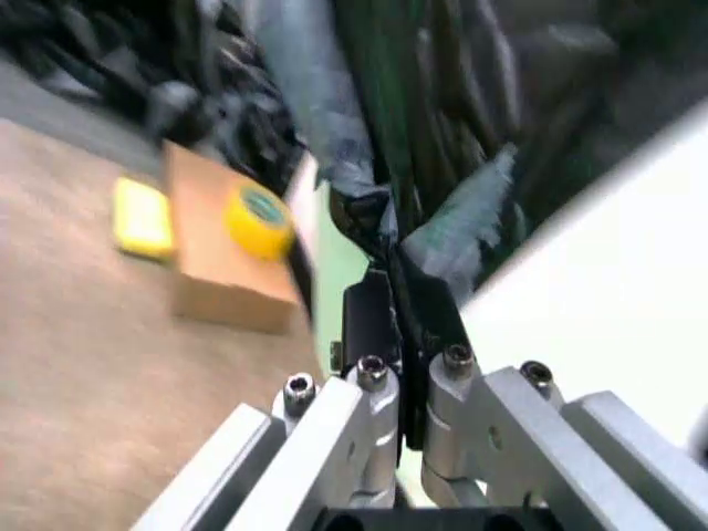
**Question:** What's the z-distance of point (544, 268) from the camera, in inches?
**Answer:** approximately 14.3 inches

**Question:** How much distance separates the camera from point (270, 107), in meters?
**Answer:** approximately 0.896 meters

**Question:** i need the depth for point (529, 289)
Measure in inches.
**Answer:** approximately 14.6 inches

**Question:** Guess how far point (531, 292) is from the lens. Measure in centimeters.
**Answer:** approximately 37.0 centimeters

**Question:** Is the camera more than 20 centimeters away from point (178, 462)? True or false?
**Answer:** true

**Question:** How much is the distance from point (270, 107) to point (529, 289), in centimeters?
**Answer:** approximately 72.3 centimeters

